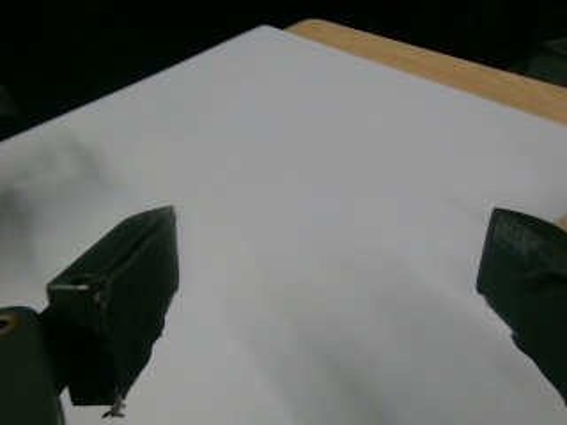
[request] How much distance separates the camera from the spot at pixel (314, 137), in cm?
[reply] 38.6
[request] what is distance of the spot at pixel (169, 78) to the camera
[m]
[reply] 0.536
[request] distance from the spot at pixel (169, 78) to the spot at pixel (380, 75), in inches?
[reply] 11.3
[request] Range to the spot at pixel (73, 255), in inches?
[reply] 12.8
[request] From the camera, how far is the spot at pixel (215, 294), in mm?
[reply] 275
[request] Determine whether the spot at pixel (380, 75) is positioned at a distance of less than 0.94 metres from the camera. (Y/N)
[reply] Y
